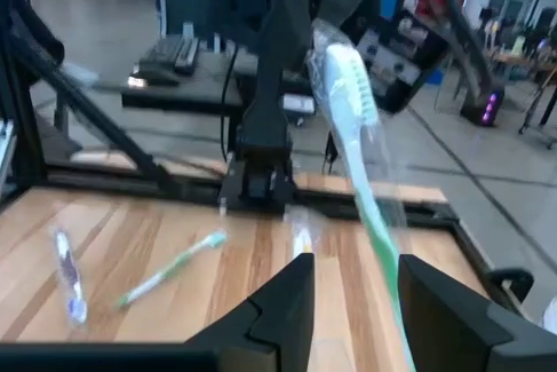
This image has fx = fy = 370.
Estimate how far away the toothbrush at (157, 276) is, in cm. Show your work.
Actual span: about 17.8 cm
Edge pixels: (118, 302), (225, 233)
Span in pixels = sqrt((225 - 118)^2 + (302 - 233)^2) = 127 px
Distance = focal length * actual span / span in pixels = 370 * 17.8 / 127 = 51.9 cm
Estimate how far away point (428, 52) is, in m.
0.215
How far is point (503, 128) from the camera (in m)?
5.055
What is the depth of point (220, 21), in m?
0.176
